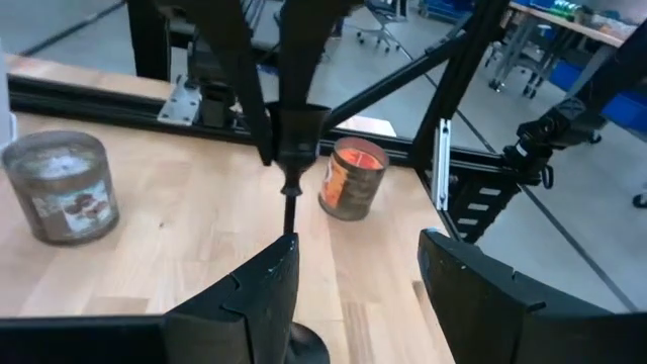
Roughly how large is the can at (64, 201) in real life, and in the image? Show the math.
Real size ≈ 11.2 cm
Edges: (47, 132), (75, 244)
Size in the image = √((75 − 47)² + (244 − 132)²) = 115 px
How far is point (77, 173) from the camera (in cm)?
28.8
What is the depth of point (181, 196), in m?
0.413
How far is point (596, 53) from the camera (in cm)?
343.2
